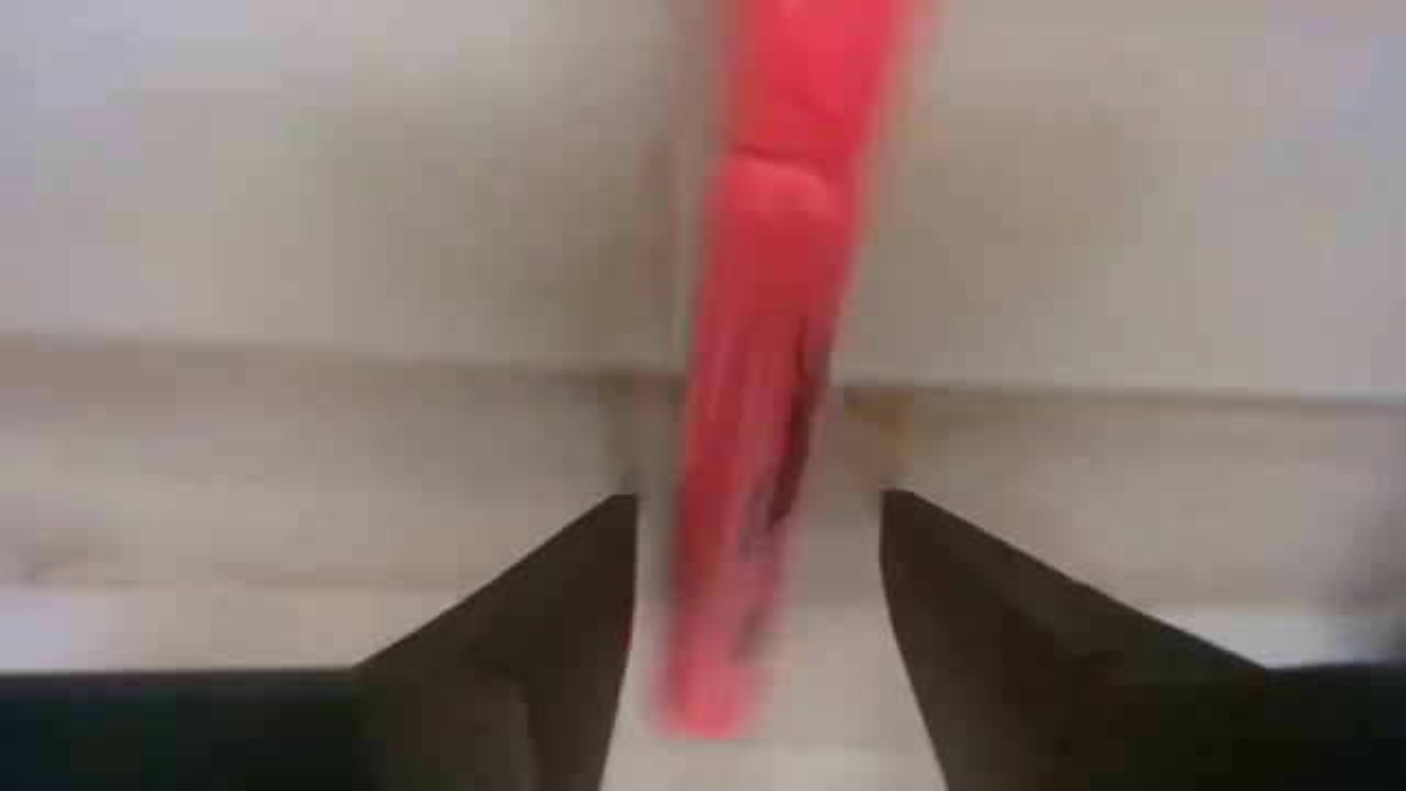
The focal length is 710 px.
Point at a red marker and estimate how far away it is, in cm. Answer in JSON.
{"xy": [759, 396], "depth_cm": 9.5}
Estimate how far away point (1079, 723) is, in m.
0.061
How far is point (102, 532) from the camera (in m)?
0.120
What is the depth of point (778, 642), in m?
0.134
